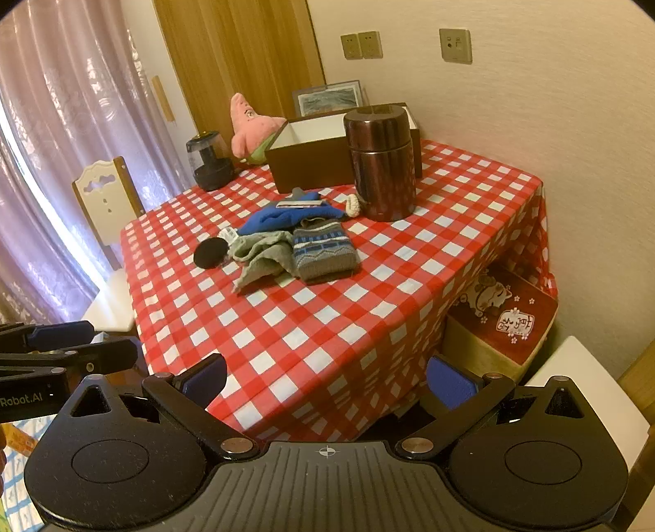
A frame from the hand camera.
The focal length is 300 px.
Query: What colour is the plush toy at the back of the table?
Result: The plush toy is mainly pink.
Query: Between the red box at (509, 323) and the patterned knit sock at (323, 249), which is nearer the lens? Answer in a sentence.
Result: The closer one is the patterned knit sock.
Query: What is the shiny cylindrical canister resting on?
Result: The table with the checked cloth
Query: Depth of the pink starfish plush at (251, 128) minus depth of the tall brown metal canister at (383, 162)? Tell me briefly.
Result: 34.2 cm more distance.
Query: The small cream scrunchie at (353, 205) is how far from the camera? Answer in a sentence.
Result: That's 57.0 cm.
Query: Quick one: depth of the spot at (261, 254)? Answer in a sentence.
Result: The camera is 46.9 cm from the spot at (261, 254).
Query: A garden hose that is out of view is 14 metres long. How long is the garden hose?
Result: The garden hose is 14 metres long.
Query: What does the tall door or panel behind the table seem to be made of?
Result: It seems to be made of wood.
